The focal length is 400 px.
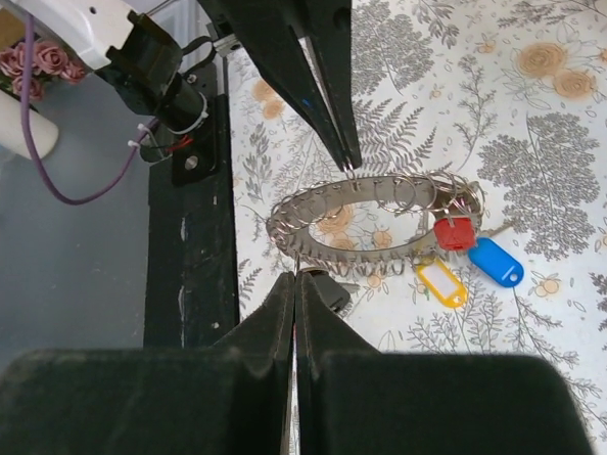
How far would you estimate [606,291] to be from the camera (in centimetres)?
28.1

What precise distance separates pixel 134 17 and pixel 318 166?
0.245m

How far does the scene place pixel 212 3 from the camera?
0.522 ft

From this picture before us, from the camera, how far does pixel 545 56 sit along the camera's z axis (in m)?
0.367

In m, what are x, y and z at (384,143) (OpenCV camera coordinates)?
(0.082, -0.084, 0.405)

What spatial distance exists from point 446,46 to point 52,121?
27.00 inches

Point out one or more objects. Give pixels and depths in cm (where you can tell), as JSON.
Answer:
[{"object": "red tag", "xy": [453, 232], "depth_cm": 24.9}, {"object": "keyring", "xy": [371, 252]}, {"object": "yellow tag", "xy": [441, 282], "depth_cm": 33.1}, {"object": "blue tag", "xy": [496, 263], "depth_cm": 30.2}, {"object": "dark-headed key", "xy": [330, 291]}]

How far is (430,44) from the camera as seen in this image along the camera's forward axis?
428 millimetres

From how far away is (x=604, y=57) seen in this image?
0.344m

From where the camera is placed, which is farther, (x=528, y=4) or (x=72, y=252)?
(x=72, y=252)

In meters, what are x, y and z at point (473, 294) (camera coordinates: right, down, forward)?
(0.135, 0.053, 0.317)

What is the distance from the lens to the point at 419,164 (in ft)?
1.248

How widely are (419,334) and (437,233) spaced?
0.358 feet

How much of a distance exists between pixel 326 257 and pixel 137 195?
326mm

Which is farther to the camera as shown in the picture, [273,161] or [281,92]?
[273,161]

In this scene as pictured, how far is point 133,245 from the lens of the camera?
508 millimetres

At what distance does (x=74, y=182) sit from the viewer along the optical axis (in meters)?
0.622

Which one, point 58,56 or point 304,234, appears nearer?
point 304,234
